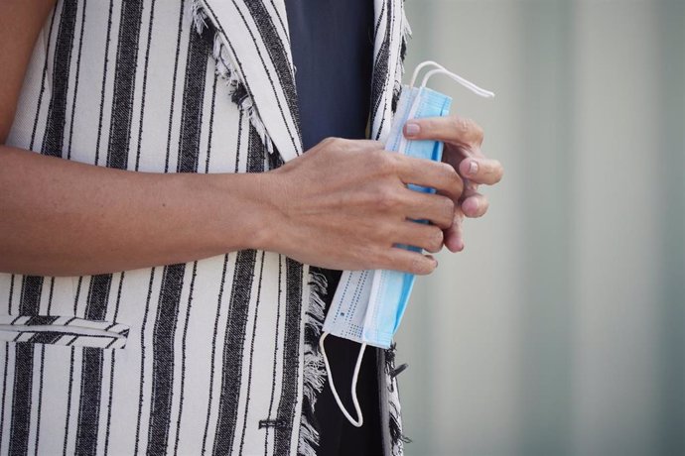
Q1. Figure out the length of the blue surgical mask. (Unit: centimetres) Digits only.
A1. 23.6

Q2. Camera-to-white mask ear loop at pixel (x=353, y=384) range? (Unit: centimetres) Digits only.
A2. 76.3

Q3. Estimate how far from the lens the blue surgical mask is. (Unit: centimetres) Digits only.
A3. 74.4

